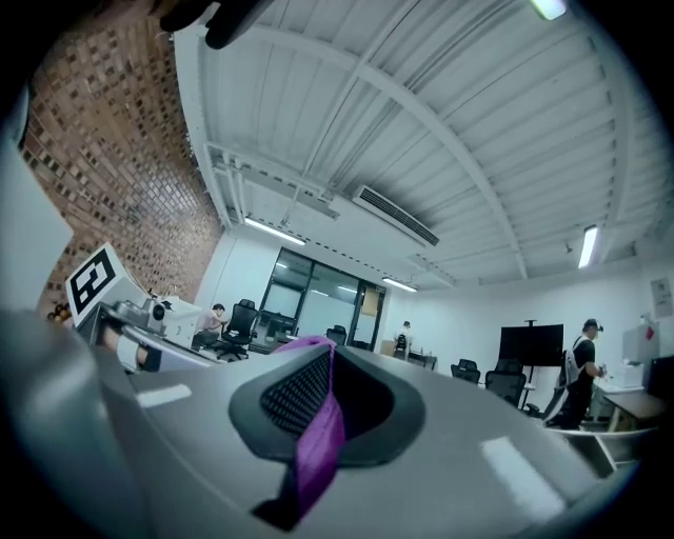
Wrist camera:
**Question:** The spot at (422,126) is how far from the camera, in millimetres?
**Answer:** Around 1324 millimetres.

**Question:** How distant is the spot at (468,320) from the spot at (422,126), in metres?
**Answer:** Around 3.793 metres.

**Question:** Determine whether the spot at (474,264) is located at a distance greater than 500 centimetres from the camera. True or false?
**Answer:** False.

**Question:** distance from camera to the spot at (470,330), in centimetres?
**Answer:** Around 269.1 centimetres.

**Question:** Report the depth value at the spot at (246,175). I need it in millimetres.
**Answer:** Around 2250 millimetres.

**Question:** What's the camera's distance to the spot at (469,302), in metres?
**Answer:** Around 3.014 metres.

